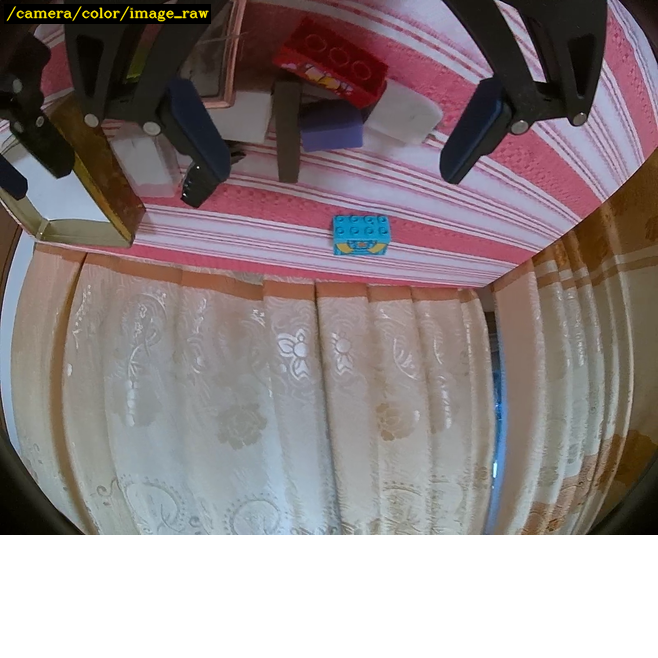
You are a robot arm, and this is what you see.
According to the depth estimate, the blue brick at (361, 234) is 27.5 cm from the camera.
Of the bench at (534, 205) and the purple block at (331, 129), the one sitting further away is the bench.
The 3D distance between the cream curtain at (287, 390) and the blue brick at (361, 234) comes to 24.9 cm.
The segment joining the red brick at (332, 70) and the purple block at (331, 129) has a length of 4.0 cm.
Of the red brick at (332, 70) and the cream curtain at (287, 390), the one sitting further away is the cream curtain.
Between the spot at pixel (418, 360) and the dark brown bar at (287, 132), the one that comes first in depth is the dark brown bar at (287, 132).
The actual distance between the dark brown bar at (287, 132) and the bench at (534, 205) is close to 31.4 cm.
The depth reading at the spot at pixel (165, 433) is 25.6 cm.
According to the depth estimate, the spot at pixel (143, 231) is 29.6 cm from the camera.
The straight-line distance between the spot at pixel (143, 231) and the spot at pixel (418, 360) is 51.0 cm.
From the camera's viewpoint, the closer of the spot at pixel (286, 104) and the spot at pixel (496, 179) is the spot at pixel (286, 104).
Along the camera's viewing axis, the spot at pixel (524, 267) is 41.0 cm out.
